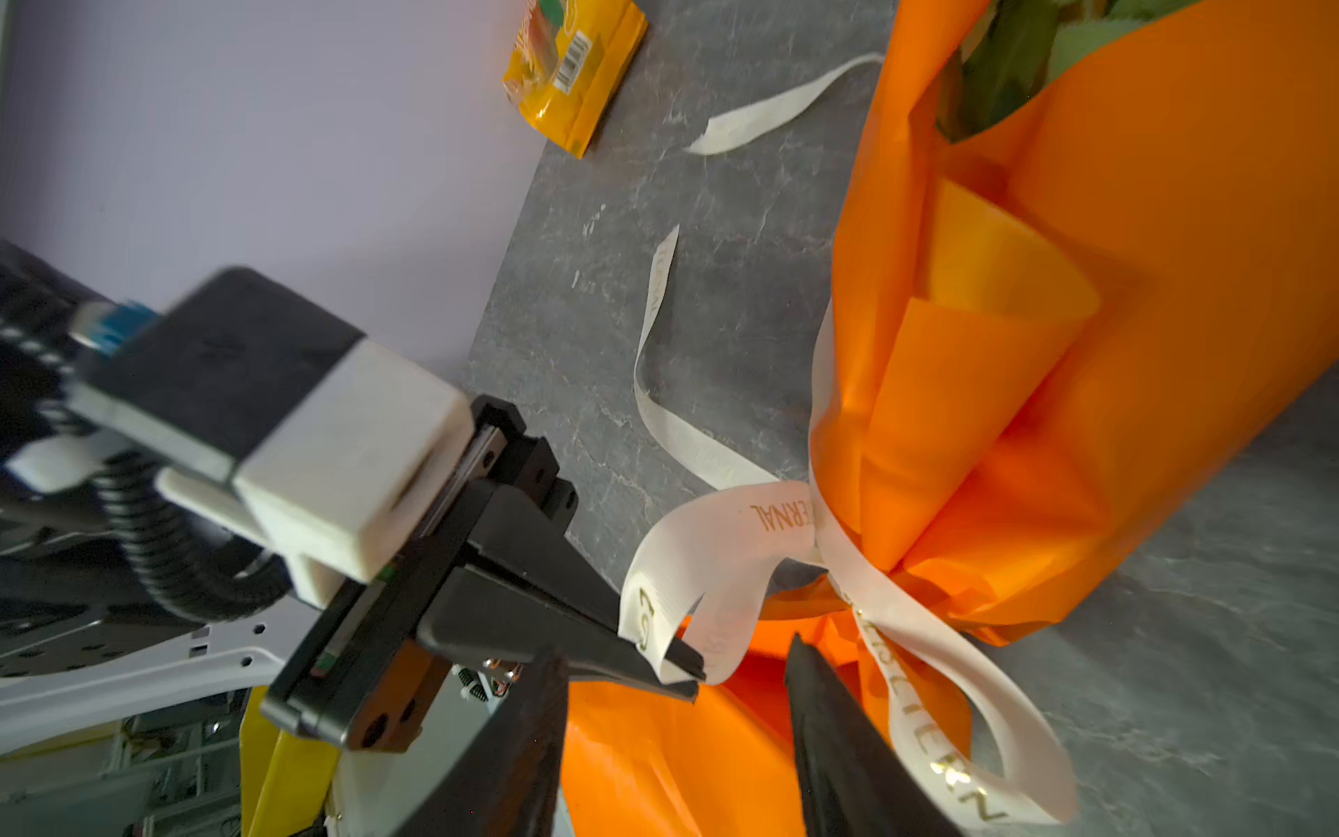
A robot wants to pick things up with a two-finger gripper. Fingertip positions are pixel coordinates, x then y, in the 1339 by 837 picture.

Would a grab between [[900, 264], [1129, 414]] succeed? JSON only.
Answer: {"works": true}

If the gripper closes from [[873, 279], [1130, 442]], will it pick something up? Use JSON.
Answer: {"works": true}

